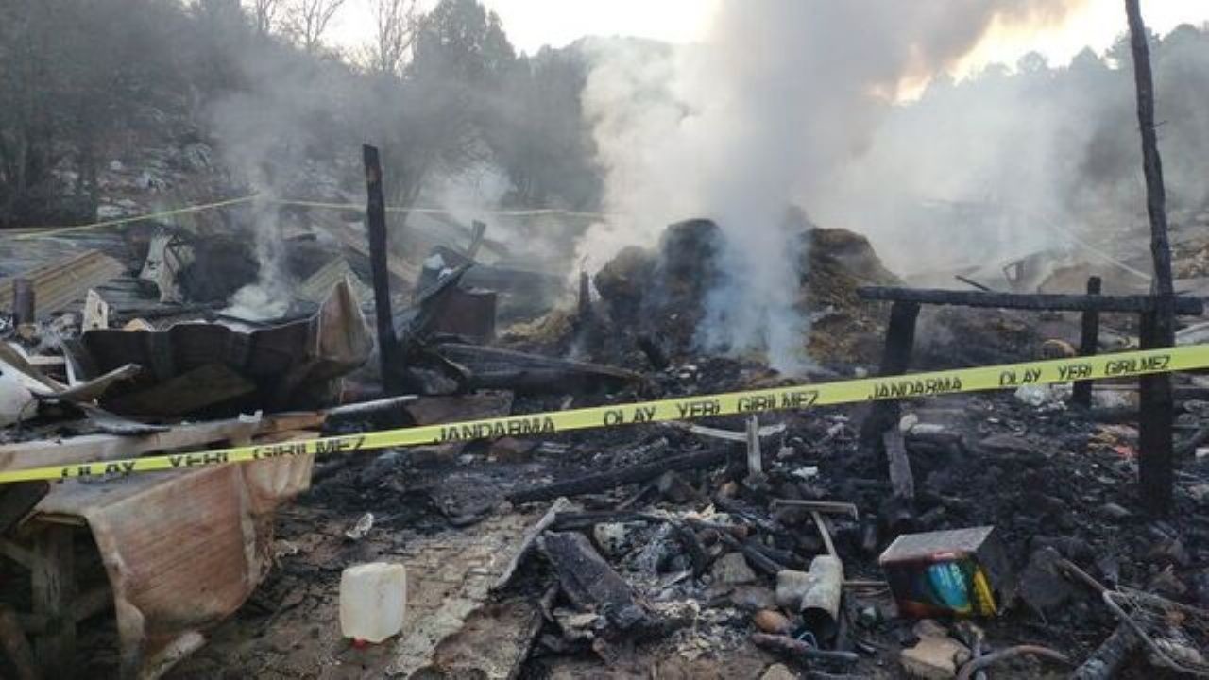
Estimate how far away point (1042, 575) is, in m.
4.039
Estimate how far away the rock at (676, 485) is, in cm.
578.9
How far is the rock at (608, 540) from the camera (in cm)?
500.4
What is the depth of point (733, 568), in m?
4.562
